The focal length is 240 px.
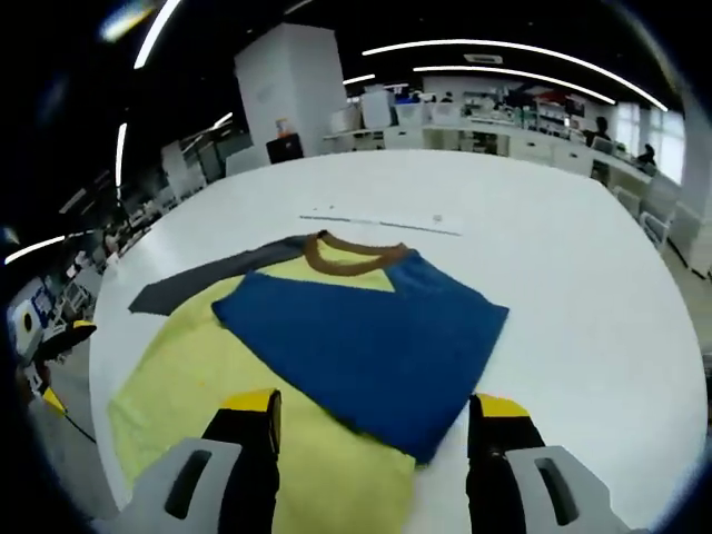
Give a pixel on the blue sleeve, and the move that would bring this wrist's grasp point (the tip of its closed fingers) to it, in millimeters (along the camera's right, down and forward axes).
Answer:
[362, 328], offset (-17, -20, 70)

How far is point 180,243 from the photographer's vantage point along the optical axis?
0.518m

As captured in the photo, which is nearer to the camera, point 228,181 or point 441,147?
point 228,181

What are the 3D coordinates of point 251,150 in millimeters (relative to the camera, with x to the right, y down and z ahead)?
(-834, -973, 1328)

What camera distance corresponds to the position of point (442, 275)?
0.233m

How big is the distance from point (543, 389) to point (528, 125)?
19.687 ft

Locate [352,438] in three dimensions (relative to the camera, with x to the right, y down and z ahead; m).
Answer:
(-0.011, 0.101, 0.133)

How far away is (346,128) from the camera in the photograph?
6.814 feet

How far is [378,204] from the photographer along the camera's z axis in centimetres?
40.6

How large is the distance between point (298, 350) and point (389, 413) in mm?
93

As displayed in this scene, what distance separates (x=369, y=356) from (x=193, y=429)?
0.180 meters

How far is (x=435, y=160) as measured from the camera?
613mm

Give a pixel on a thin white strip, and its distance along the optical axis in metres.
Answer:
(378, 219), 0.357 metres

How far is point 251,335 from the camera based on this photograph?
0.209 meters

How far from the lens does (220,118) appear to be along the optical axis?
3.559m

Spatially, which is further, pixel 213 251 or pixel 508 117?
pixel 508 117

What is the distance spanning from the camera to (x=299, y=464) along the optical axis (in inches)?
4.79

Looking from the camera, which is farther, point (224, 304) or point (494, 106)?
point (494, 106)

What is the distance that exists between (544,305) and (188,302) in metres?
0.423
